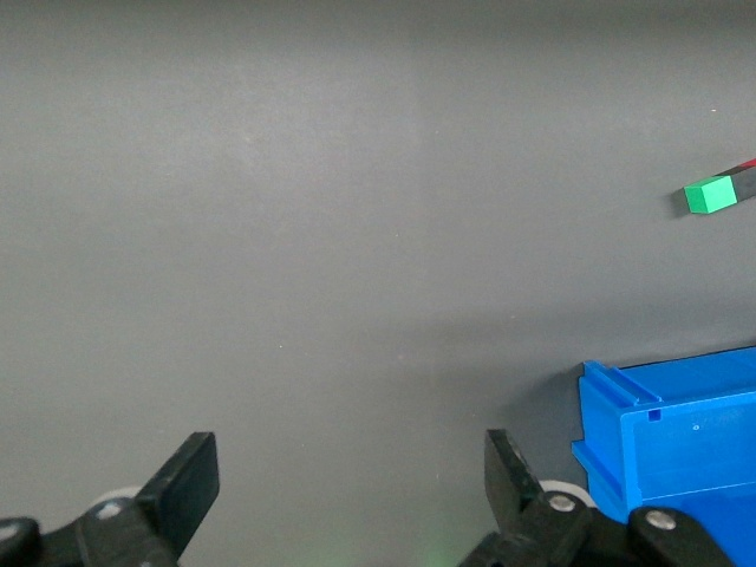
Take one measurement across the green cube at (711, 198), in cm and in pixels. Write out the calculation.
True span ~ 4.0 cm
Edge pixels: (706, 178), (715, 210)
Apparent span = sqrt((715 - 706)**2 + (210 - 178)**2) = 33 px
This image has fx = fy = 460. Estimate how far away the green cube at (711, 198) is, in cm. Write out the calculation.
Depth = focal length * true span / apparent span = 460 * 4.0 / 33 = 55.8 cm
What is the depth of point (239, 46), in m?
0.544
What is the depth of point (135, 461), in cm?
63.5
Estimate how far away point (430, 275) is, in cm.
59.5
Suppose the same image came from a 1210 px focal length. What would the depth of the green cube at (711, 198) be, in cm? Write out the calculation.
Depth = focal length * true span / apparent span = 1210 * 4.0 / 33 = 146.7 cm
